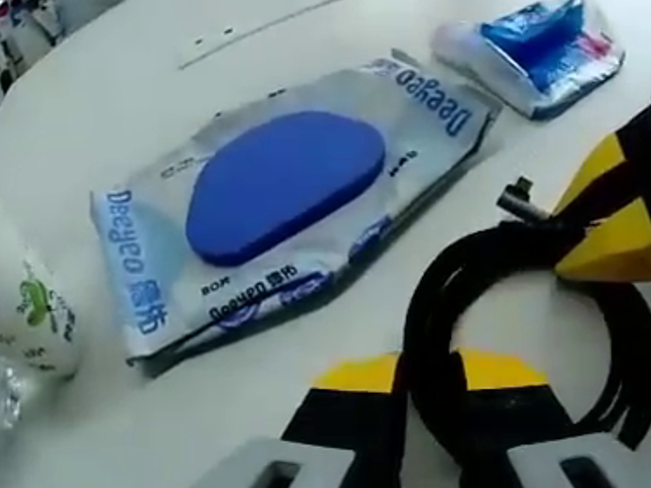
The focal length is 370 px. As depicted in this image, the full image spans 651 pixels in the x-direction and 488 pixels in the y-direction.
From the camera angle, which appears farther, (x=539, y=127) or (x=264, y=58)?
(x=264, y=58)

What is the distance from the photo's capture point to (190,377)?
0.149 metres

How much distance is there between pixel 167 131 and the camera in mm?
250

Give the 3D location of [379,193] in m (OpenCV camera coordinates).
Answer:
(0.025, -0.023, 0.167)

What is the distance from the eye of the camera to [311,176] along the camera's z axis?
0.577ft

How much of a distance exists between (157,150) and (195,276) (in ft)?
0.408

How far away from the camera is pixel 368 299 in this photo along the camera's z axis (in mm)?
150

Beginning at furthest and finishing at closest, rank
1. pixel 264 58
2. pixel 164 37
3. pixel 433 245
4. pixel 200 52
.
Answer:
pixel 164 37, pixel 200 52, pixel 264 58, pixel 433 245

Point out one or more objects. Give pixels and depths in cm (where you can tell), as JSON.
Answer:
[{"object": "small blue tissue pack", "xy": [535, 51], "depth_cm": 18.9}, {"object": "coiled black cable", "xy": [617, 344]}, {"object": "blue lid", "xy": [282, 197], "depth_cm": 17.2}]

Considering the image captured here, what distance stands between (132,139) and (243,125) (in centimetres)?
12.0

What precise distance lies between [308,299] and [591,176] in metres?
0.127

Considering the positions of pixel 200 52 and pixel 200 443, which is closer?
pixel 200 443

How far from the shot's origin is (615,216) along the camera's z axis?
3.72 inches

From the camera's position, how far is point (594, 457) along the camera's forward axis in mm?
47

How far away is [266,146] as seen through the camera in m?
0.192

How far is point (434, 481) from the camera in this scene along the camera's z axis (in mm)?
107

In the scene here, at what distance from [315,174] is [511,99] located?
12.6cm

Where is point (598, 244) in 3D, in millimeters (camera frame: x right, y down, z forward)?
(90, 2, 99)
